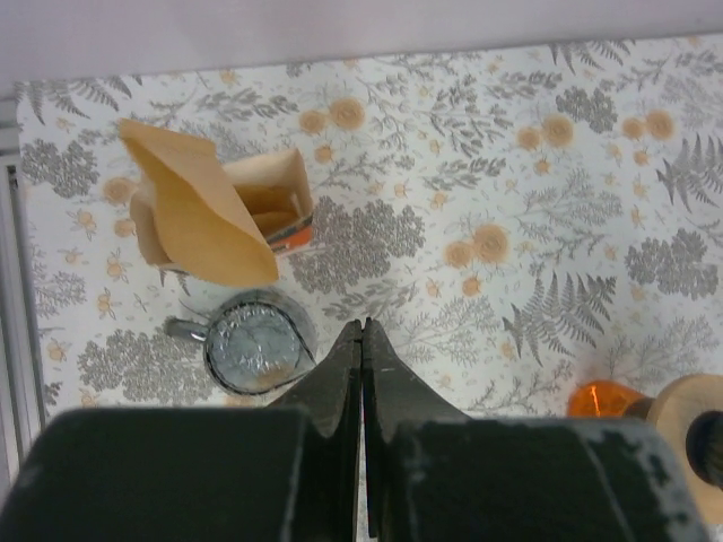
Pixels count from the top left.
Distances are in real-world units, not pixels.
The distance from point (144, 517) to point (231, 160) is 481 mm.
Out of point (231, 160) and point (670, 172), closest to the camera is point (231, 160).
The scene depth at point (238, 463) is 31 mm.
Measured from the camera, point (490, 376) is 489 mm away.
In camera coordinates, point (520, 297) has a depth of 506 mm.
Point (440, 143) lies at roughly 514 mm from the camera.
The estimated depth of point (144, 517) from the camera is 29 mm.
